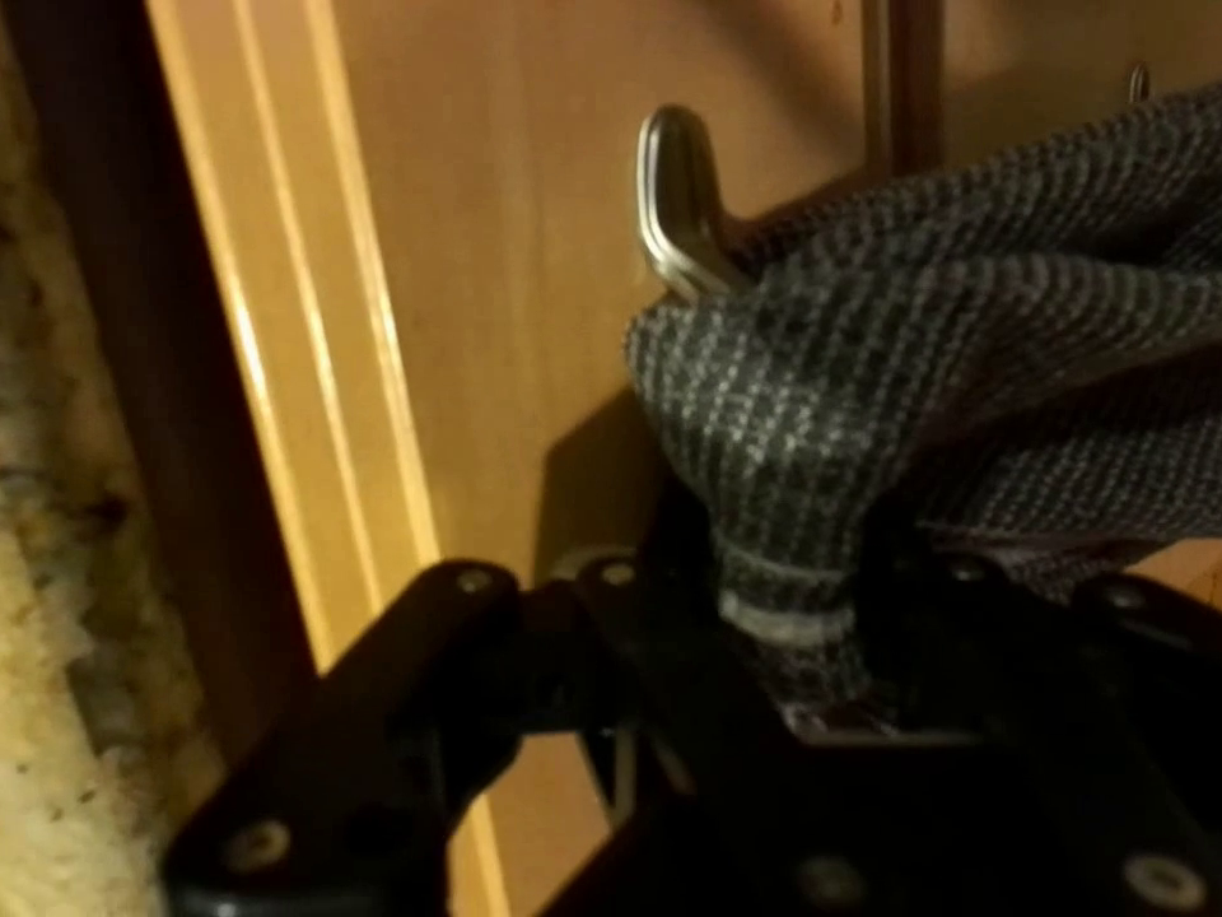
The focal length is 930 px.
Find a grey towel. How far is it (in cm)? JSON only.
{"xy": [1062, 341], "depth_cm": 13.8}
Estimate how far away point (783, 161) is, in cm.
17.4
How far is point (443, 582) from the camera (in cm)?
12.2
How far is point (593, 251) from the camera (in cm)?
14.5
